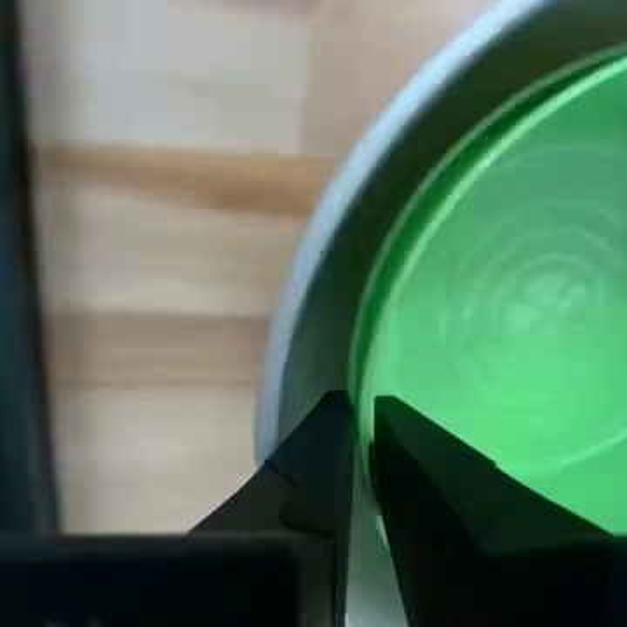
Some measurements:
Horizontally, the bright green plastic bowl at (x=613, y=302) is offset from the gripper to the right.
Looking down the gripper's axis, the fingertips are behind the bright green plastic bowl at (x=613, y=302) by 0.05 m.
